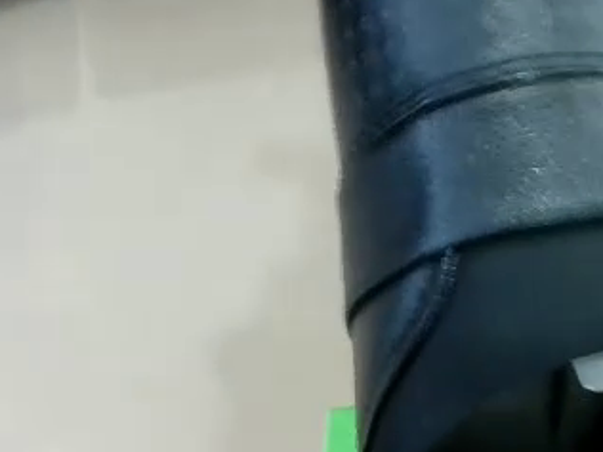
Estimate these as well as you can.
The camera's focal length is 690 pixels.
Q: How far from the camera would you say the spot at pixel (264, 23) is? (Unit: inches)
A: About 14.6 in
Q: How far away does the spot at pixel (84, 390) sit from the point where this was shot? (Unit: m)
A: About 0.383 m
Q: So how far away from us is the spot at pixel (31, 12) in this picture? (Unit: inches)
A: About 14.8 in
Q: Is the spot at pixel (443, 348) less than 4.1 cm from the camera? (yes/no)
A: No
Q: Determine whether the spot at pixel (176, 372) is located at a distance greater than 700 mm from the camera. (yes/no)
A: No
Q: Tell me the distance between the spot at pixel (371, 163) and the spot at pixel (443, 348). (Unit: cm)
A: About 2.9 cm
